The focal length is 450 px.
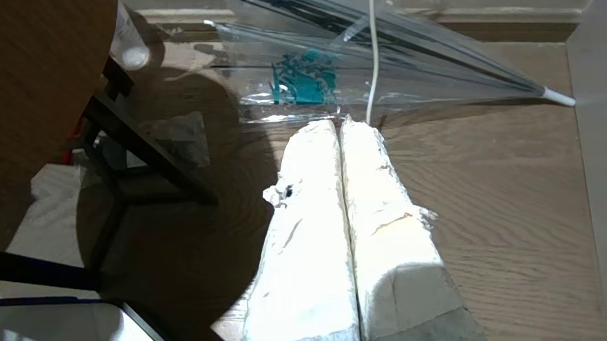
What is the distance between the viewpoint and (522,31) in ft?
2.627

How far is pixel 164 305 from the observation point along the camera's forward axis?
717 mm

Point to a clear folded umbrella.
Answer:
(352, 48)

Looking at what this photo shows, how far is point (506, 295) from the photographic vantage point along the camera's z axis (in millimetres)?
707

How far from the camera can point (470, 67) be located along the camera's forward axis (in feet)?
2.372

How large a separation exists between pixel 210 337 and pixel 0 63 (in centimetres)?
55.1

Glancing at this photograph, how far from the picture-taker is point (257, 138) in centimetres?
78.5

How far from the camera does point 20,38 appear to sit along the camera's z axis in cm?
26.0

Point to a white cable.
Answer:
[371, 13]

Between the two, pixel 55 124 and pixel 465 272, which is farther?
pixel 465 272

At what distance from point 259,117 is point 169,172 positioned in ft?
0.819

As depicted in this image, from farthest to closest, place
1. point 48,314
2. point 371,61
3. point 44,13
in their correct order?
1. point 371,61
2. point 48,314
3. point 44,13

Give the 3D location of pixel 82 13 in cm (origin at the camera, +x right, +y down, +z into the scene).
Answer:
(-15.3, -10.8, 30.8)

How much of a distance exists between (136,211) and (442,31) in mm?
575

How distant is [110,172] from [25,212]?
16.6 cm

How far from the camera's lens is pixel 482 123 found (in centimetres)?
78.0

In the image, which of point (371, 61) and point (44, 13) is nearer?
point (44, 13)

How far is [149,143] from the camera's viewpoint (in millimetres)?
483

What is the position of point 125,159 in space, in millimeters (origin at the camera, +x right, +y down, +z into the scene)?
(-305, -19, 767)
